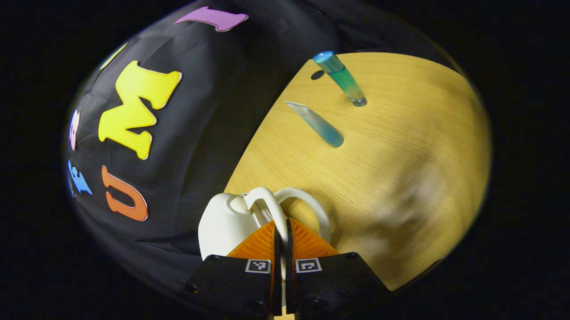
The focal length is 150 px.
[request] I'd like the distance from the camera to the surface at (x=399, y=160).
[reply] 139 mm
[request] Tell which is farther away: the surface at (x=170, y=180) or the surface at (x=192, y=220).
[reply] The surface at (x=192, y=220)
[request] The surface at (x=286, y=243) — depth?
[reply] 102 mm
[request] the surface at (x=384, y=116) or the surface at (x=281, y=114) nearer to camera
[reply] The surface at (x=384, y=116)
[request] Quick sanity check: the surface at (x=326, y=194) more than 400 mm out from the camera? Return a boolean.
[reply] False
[request] Estimate the real-world distance between the surface at (x=384, y=116) and the surface at (x=286, y=243).
[reply] 232 mm
